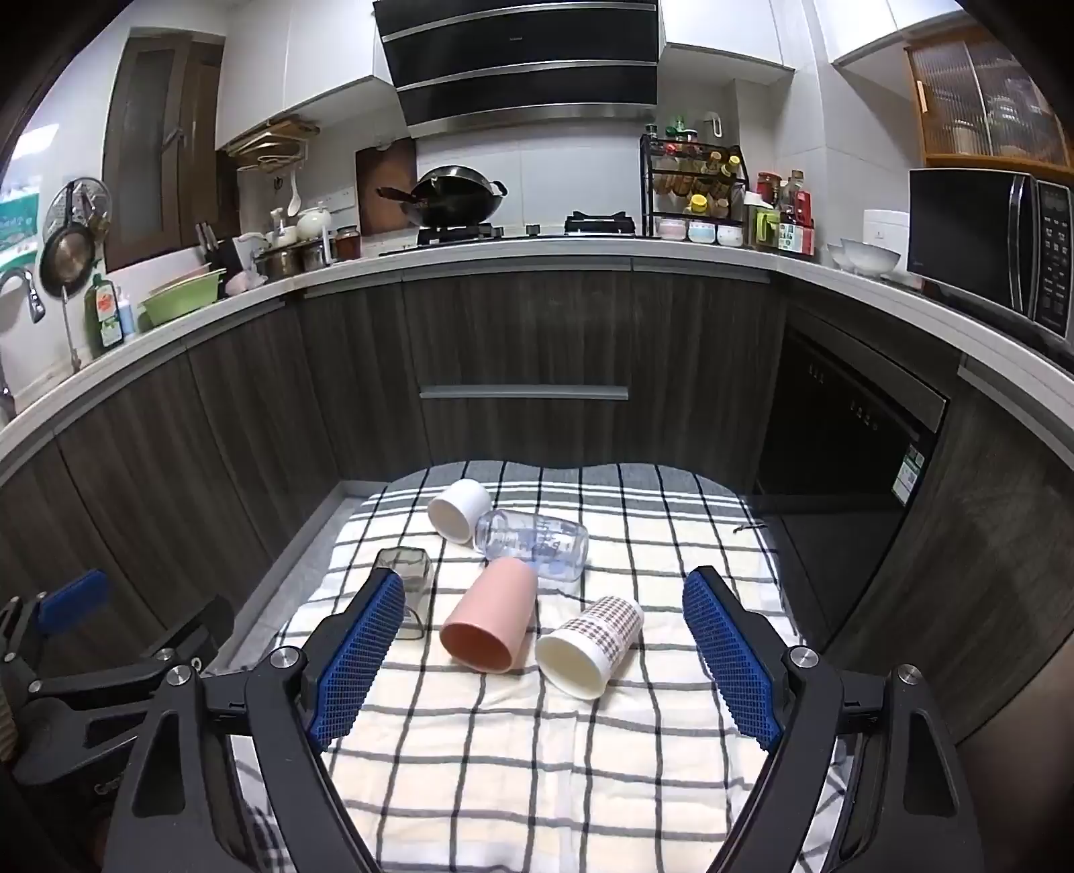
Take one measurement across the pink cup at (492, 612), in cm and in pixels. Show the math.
True span ≈ 6.8 cm
Endpoints: (463, 595), (525, 632)
Span in pixels = √((525 − 463)² + (632 − 595)²) = 72 px
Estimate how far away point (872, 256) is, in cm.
60.2
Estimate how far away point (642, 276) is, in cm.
93.1
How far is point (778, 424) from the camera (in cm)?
97.7
